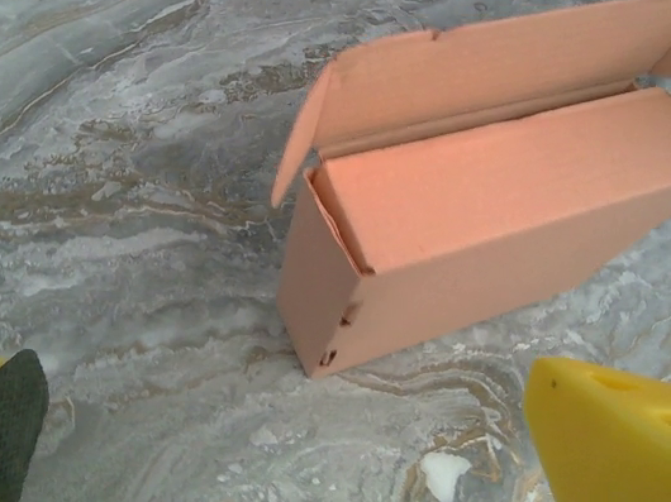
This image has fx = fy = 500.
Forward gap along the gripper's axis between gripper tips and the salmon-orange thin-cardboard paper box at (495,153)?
8.5 centimetres.
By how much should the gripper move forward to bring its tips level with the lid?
7.3 centimetres.
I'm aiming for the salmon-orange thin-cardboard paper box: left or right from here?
Right.
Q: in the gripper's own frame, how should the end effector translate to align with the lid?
3.1 centimetres to the right / 4.0 centimetres up.
